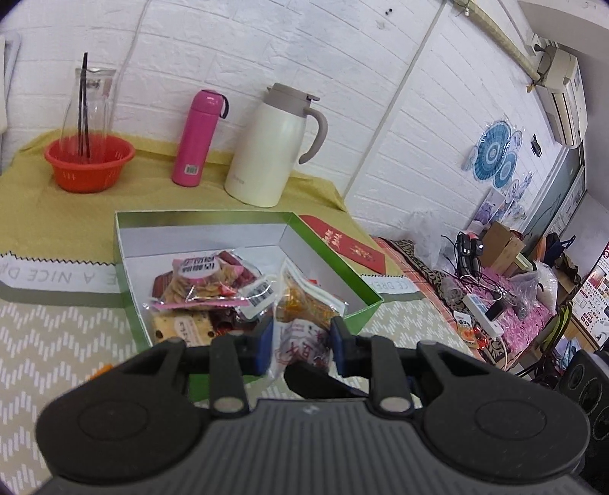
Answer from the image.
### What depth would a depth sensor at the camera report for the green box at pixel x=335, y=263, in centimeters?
Approx. 40.6 cm.

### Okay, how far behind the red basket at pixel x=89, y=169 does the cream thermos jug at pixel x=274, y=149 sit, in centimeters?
Approx. 21.6 cm.

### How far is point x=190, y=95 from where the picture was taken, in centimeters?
Approx. 48.7 cm.

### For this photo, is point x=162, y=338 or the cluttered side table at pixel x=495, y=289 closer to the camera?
Point x=162, y=338.

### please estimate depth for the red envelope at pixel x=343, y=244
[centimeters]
Approx. 61.2 cm.

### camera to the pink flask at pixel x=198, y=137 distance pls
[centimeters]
Approx. 48.7 cm.

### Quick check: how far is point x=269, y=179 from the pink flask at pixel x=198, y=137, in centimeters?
Approx. 17.2 cm.

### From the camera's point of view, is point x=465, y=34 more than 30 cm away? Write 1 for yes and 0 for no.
1

